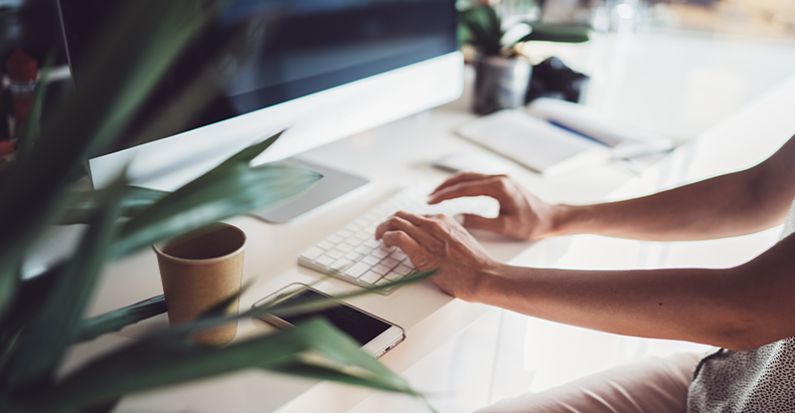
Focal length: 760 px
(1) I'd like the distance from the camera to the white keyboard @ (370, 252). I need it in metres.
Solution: Around 0.78 m
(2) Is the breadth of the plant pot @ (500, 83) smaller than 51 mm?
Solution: No
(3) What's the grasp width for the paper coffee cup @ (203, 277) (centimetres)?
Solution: Around 7 cm
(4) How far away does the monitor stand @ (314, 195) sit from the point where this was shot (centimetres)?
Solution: Around 92 cm
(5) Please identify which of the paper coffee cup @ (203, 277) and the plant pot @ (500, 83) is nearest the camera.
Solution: The paper coffee cup
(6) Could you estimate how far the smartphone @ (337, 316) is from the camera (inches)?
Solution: Around 27 in
